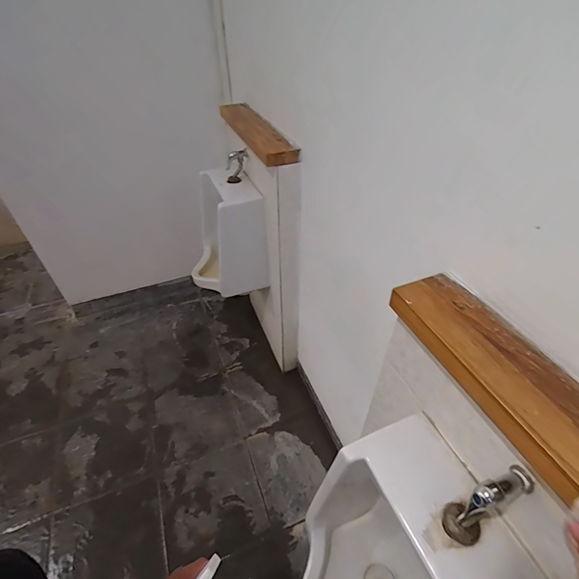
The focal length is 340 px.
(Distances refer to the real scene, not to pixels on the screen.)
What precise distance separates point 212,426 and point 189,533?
43.3 centimetres

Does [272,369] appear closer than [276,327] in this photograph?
No

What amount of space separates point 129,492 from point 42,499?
1.220 ft

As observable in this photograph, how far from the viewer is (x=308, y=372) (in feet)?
5.268

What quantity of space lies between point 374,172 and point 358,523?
1.102 m

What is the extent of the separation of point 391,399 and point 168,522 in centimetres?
114.4

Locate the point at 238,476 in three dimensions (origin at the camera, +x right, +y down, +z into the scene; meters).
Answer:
(-0.221, 0.811, 1.465)

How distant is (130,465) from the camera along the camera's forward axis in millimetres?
1495

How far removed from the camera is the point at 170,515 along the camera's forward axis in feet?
4.462

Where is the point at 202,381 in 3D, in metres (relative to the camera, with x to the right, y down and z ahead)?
(-0.467, 0.494, 1.813)

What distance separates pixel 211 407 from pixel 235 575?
673 mm

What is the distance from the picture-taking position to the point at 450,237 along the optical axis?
1318 millimetres

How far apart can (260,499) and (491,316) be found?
128.8 centimetres

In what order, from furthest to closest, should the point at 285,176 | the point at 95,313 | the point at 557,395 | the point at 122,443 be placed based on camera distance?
the point at 95,313 → the point at 122,443 → the point at 285,176 → the point at 557,395

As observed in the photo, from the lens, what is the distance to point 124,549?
4.187 feet

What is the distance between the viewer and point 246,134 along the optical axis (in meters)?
1.190

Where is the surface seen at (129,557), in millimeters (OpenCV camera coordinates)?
(-596, 998, 1256)

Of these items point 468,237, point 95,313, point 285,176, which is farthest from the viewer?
point 95,313

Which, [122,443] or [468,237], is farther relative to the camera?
[122,443]

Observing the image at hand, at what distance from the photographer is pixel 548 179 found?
1.174 metres

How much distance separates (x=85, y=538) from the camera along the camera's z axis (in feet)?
4.259

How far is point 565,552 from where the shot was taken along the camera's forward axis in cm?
44.3

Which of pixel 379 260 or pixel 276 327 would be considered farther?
pixel 276 327
